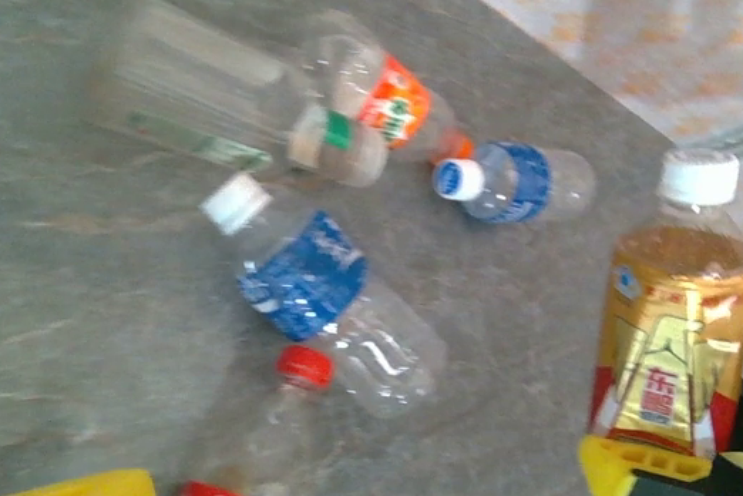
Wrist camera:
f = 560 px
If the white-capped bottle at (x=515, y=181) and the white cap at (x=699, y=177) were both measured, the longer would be the white-capped bottle.
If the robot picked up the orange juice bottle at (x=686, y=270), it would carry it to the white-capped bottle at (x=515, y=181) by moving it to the left in the frame.
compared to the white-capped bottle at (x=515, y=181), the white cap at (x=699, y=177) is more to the right in this shot.
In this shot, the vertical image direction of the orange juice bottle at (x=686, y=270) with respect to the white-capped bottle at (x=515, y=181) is down.
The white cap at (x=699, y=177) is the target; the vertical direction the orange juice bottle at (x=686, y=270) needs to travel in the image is up.
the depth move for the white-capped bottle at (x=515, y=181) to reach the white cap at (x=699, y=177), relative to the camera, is closer
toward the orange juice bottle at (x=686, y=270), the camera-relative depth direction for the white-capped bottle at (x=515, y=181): closer
